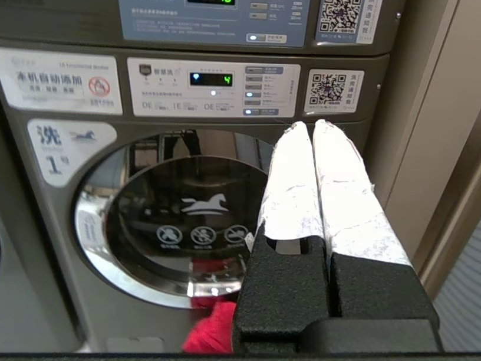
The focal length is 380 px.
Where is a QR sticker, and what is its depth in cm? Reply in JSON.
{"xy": [342, 5], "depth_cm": 59.9}
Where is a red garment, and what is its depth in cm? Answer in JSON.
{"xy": [208, 339], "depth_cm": 91.3}
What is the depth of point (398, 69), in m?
0.73
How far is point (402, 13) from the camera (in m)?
0.69
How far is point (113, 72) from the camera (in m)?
0.61
